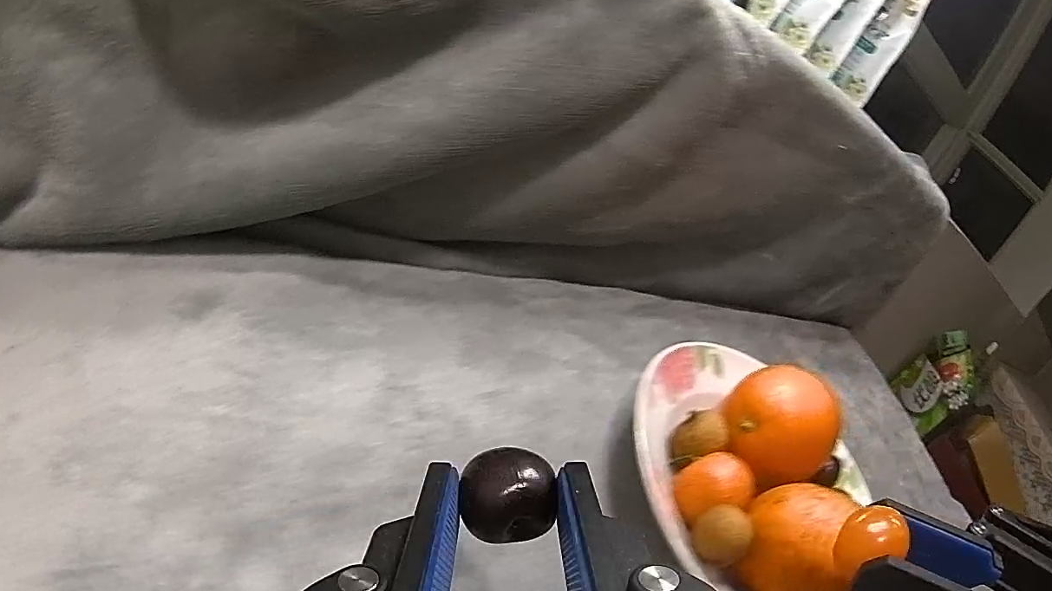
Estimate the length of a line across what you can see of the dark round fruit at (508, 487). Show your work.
Actual span ≈ 2.3 cm
Edges: (508, 447), (508, 542)
Span in the image = 542 - 447 = 95 px
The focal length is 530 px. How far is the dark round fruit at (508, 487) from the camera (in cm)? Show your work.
Distance from the camera = focal length × actual span / span in the image = 530 × 2.3 / 95 = 12.8 cm
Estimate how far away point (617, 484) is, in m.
0.232
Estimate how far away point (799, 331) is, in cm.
44.1
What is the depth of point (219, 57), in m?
0.171
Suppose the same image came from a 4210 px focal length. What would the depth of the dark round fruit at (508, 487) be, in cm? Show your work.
Distance from the camera = focal length × actual span / span in the image = 4210 × 2.3 / 95 = 101.9 cm
